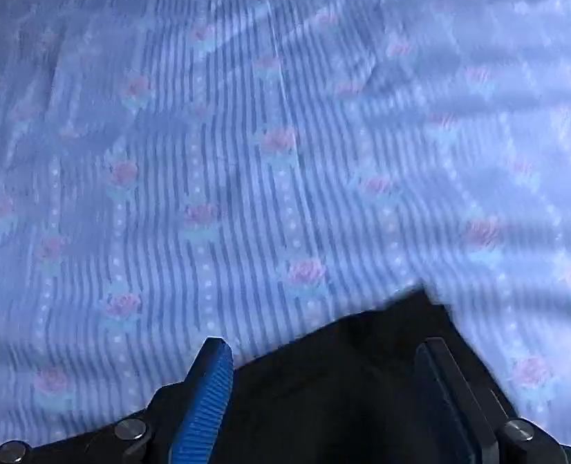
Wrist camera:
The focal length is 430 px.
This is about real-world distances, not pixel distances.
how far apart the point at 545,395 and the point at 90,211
282 mm
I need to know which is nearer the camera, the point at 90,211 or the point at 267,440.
the point at 267,440
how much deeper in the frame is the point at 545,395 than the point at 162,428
102 mm
